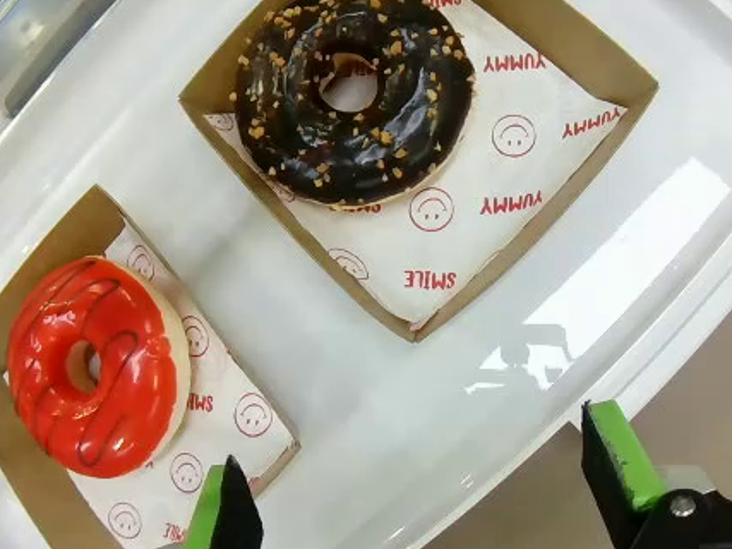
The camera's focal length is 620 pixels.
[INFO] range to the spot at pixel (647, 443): 23.3 centimeters.
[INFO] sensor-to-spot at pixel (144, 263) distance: 26.1 centimeters.
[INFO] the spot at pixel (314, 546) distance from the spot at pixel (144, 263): 14.0 centimeters.
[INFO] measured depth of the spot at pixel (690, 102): 23.5 centimeters.
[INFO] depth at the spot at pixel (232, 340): 25.3 centimeters.
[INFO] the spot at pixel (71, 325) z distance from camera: 23.8 centimeters.
